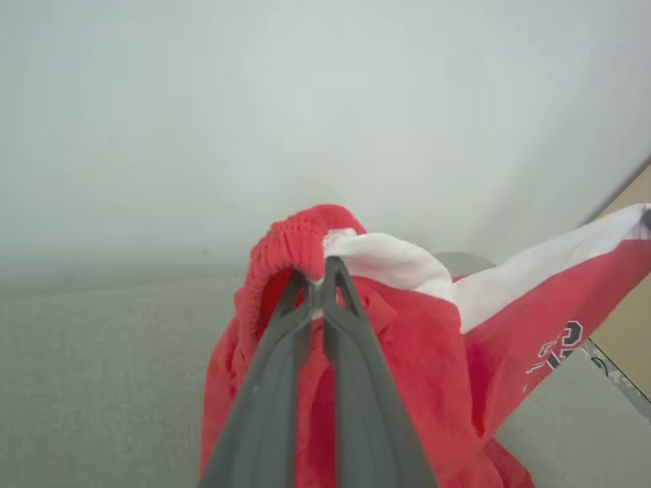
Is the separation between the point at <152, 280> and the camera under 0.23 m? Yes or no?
no
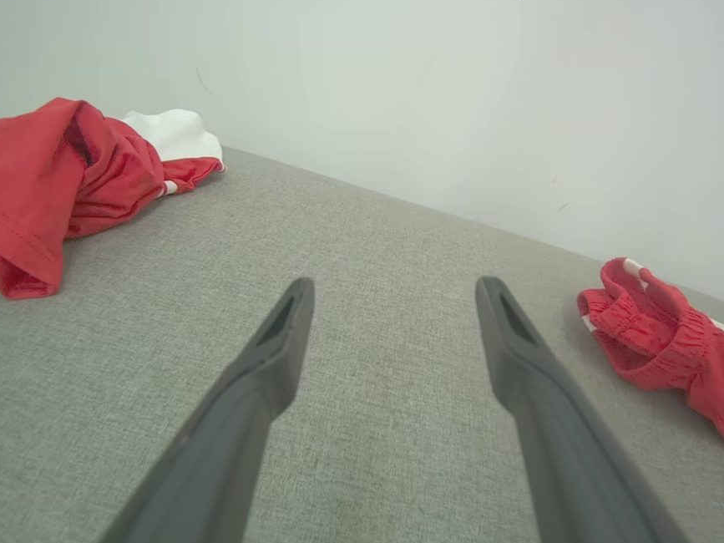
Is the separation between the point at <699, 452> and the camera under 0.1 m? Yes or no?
no
